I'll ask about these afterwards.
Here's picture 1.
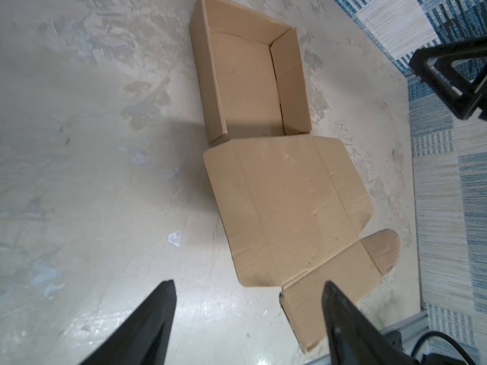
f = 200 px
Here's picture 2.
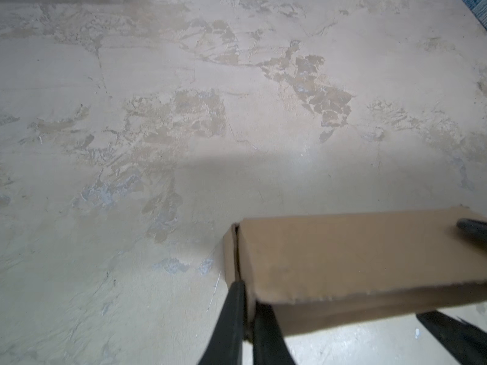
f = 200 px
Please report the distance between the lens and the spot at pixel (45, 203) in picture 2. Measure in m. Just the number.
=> 0.243
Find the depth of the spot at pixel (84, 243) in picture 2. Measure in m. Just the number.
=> 0.236
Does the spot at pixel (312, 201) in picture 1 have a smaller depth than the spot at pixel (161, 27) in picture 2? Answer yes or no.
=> yes
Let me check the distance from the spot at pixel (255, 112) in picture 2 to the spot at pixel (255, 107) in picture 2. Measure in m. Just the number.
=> 0.008
